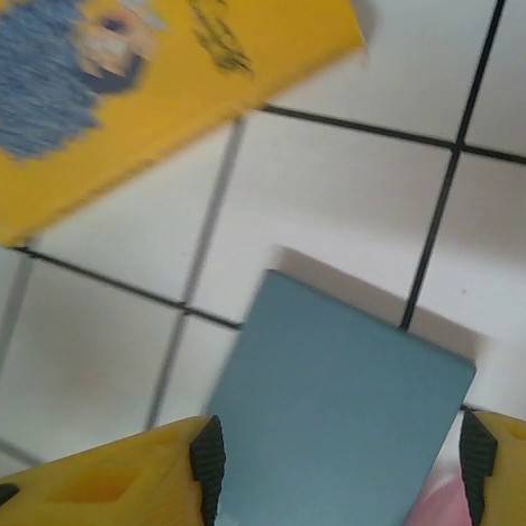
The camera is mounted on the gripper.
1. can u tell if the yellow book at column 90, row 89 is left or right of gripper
Left
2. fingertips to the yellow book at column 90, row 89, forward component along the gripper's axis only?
Around 0.165 metres
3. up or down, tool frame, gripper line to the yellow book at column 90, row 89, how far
0.057 metres up
